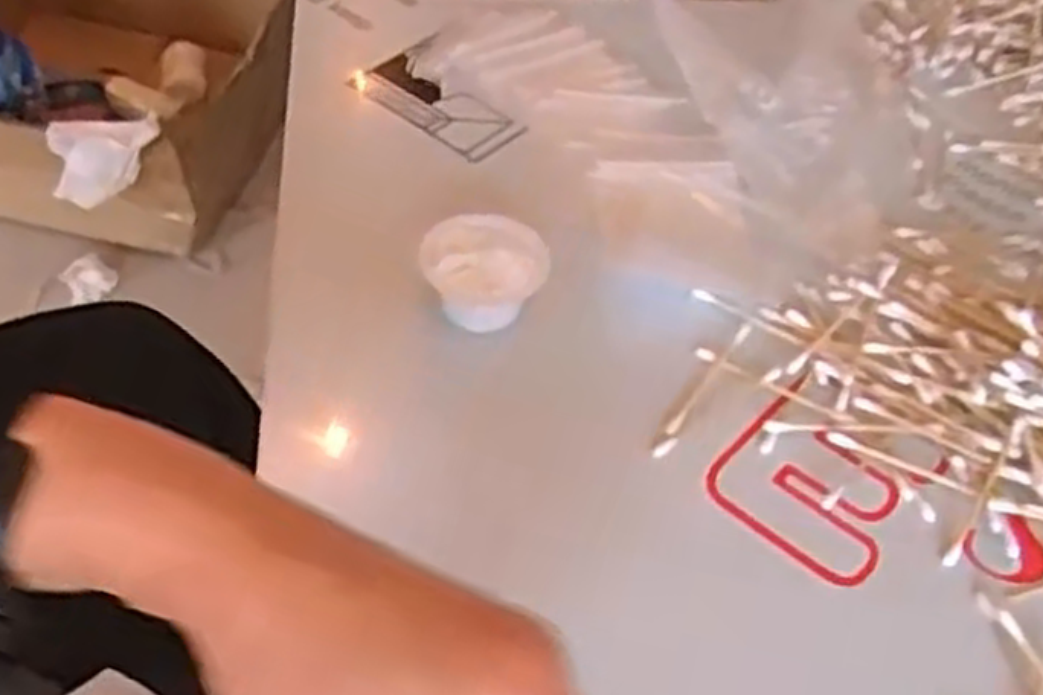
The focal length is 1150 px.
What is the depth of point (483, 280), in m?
0.48
